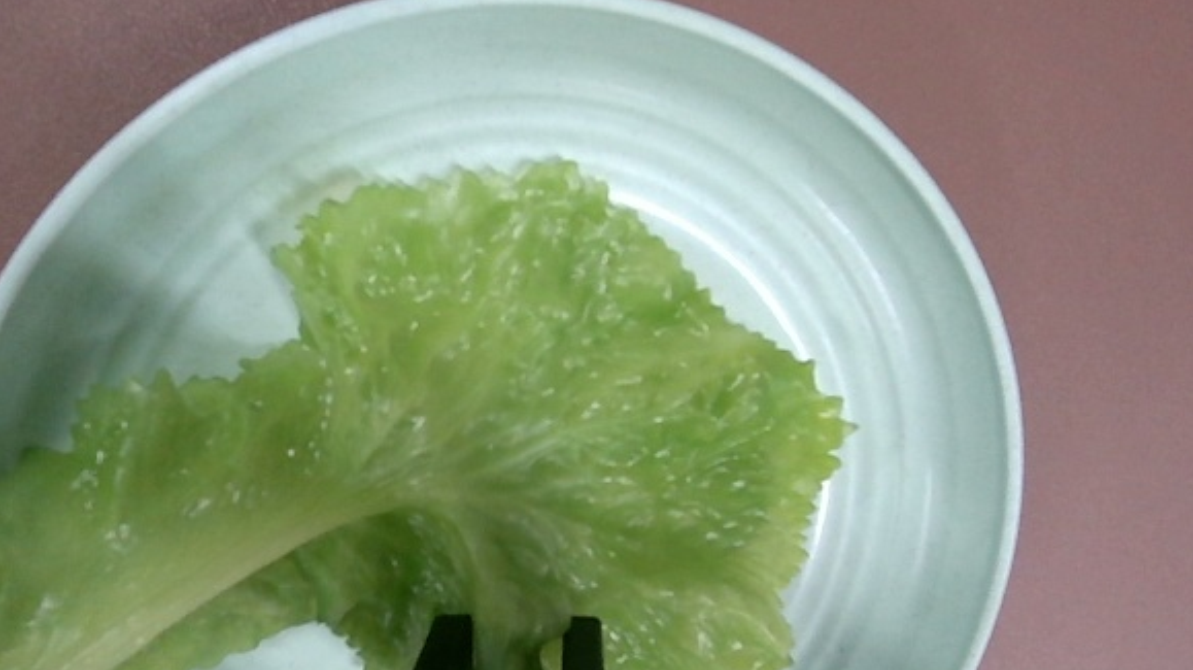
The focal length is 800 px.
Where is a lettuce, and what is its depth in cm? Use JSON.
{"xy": [516, 423], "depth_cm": 13.9}
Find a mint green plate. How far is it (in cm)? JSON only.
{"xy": [907, 279], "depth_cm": 15.6}
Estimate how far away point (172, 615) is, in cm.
12.3
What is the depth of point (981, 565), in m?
0.17
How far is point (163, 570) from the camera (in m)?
0.12
